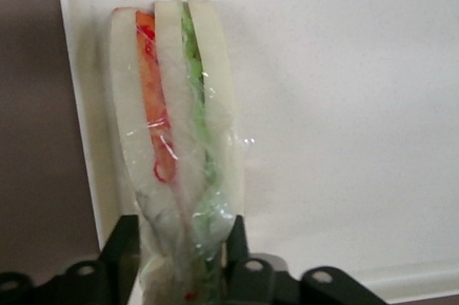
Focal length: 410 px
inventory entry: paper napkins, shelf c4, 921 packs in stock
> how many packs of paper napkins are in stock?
there are 921 packs in stock.
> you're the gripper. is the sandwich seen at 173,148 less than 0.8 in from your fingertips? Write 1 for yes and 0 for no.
0
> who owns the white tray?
can't tell from the photo
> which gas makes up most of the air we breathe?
nitrogen
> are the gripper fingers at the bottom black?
yes, they're black.
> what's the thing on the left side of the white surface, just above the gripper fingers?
it's a sandwich in clear plastic wrap.
